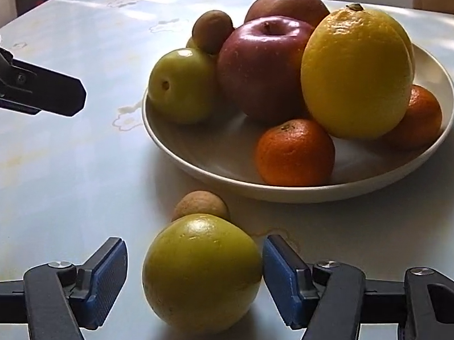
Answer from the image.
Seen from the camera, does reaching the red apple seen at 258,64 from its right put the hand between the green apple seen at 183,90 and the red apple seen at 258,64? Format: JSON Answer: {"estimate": "no"}
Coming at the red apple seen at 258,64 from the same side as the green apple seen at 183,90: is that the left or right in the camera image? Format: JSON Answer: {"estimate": "left"}
